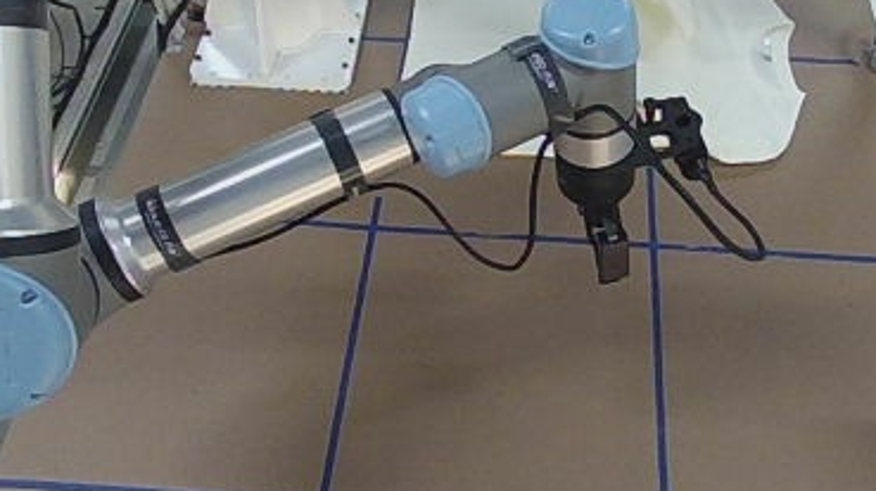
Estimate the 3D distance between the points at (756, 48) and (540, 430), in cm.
78.8
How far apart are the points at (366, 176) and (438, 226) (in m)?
0.47
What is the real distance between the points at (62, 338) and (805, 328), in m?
0.91
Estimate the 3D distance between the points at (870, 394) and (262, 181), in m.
0.80
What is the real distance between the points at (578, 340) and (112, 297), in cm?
60.2
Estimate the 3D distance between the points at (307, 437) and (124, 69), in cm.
192.4
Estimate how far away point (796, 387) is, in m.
1.11
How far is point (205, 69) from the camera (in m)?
1.42
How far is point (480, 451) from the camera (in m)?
1.06
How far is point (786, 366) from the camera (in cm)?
113.0
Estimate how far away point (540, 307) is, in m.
1.18
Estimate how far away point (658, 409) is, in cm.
109.4
